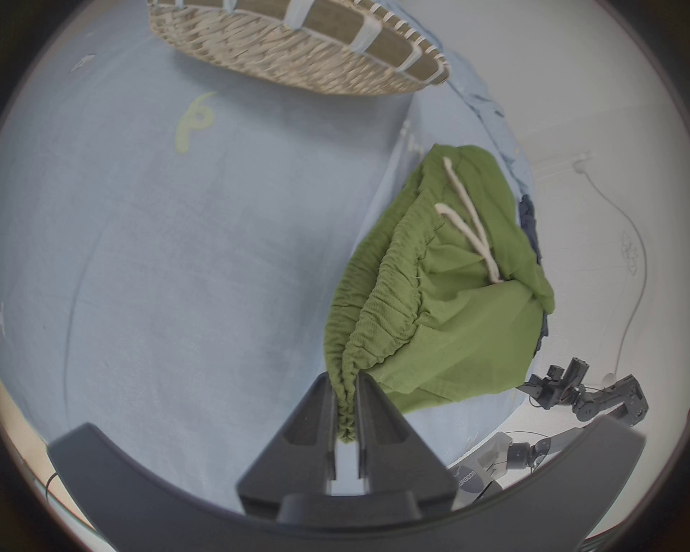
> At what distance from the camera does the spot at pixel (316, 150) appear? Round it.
Looks like 11 cm.
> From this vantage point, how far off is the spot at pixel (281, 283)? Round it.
It's about 10 cm away.
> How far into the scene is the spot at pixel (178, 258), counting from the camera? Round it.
I'd estimate 7 cm.
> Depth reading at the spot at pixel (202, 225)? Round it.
Depth: 8 cm.
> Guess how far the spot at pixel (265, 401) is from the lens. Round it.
Close to 9 cm.
